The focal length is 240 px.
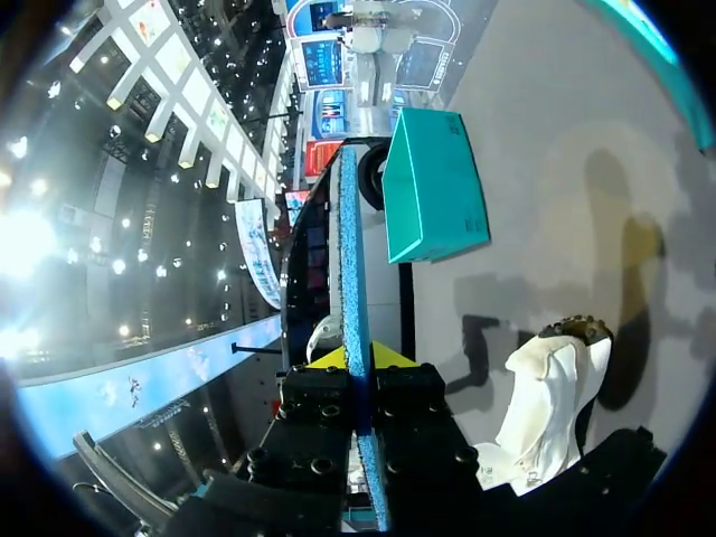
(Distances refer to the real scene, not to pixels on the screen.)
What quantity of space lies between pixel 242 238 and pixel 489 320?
284.64 inches

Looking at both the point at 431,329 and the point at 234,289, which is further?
the point at 234,289

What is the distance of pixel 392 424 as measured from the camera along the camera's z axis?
6.6 centimetres

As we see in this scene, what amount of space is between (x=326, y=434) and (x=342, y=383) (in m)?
0.022

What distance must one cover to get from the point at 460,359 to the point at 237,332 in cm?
721.4

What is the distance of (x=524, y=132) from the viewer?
256mm

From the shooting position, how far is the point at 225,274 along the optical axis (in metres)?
6.108

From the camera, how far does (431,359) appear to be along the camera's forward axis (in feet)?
2.511

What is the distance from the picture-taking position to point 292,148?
23.795 feet

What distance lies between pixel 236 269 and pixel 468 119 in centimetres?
735.2

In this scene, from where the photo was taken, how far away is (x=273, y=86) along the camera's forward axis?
21.097 feet

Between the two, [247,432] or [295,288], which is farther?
[247,432]

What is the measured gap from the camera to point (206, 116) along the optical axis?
4619mm

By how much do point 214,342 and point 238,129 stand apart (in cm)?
654.7

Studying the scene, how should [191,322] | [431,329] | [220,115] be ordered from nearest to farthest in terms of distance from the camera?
[431,329], [191,322], [220,115]

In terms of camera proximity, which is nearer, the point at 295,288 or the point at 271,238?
the point at 295,288

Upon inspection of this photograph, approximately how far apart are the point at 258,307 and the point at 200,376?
10.078 feet

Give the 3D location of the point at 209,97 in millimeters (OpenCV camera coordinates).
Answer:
(-4316, -4508, 4476)

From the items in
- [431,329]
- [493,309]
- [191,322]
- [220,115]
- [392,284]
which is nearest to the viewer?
[493,309]

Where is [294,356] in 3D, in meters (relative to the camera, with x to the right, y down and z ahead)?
(-0.866, 1.242, 2.738)

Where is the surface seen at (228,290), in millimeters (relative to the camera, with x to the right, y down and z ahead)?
(-3989, 955, 6206)

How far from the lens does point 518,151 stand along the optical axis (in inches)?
11.07

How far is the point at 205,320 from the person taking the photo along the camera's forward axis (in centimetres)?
524.6
